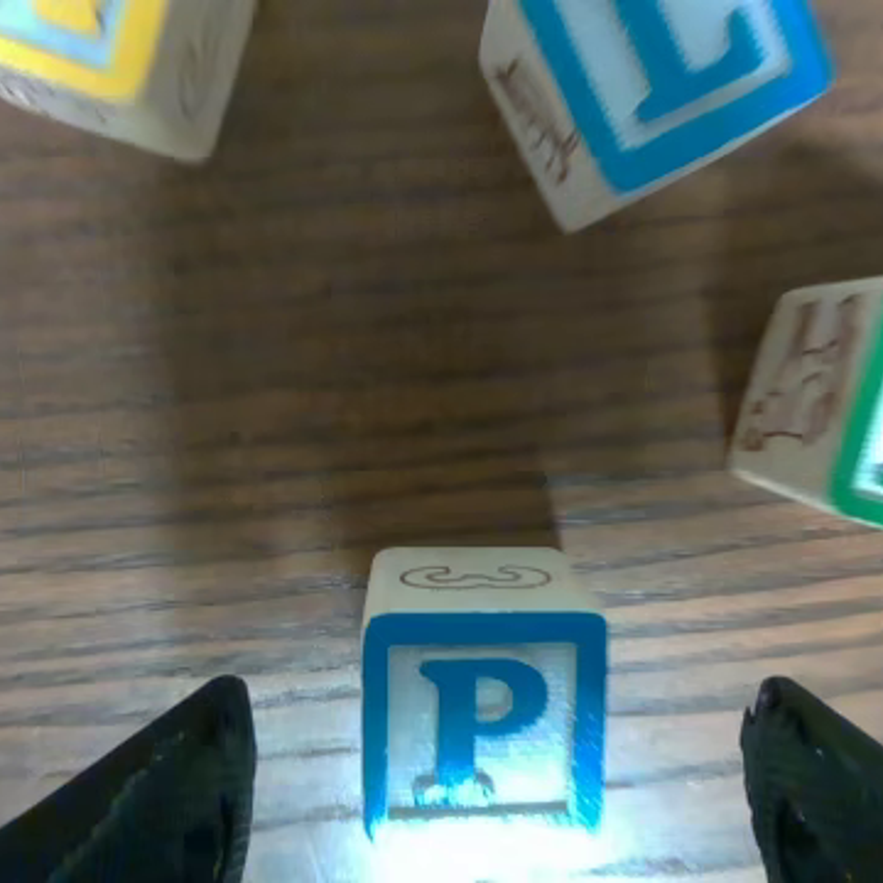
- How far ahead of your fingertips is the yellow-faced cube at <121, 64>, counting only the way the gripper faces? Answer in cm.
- around 2.2 cm
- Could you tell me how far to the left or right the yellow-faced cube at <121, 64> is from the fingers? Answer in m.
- left: 0.039 m
